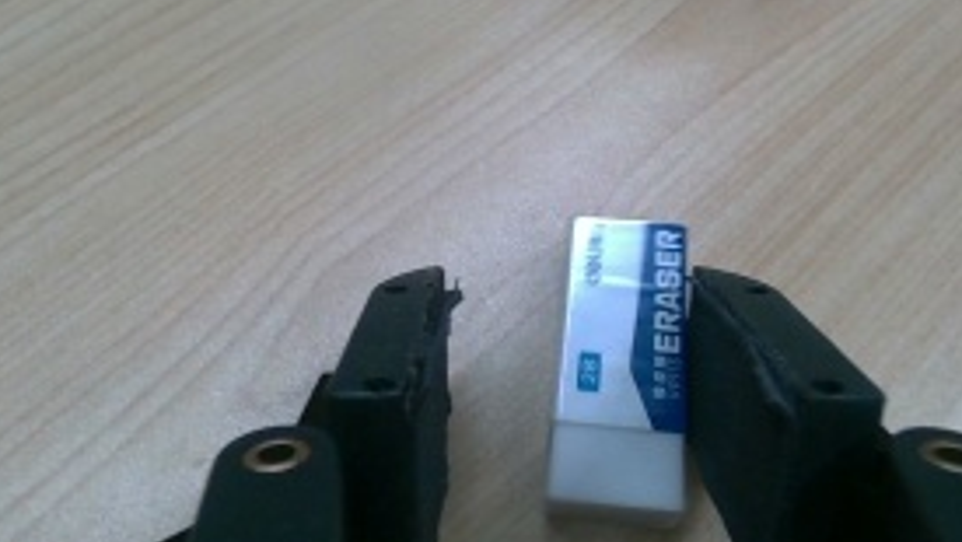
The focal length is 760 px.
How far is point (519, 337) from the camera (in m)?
0.12
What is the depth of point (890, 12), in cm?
15.4
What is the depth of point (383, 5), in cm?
15.4
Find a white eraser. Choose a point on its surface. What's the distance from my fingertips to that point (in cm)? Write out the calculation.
Where the fingertips would meet: pixel (558, 337), depth ≈ 11.4 cm
White eraser: pixel (613, 477), depth ≈ 9.1 cm
Forward = object depth - fingertip depth = 9.1 - 11.4 = -2.3 cm
Right of the fingertips ≈ 0.5 cm
Down from the fingertips ≈ 1.5 cm
Straight-line distance = √(forward² + right² + down²) = √((-2.3)² + 0.5² + 1.5²) = 2.8 cm
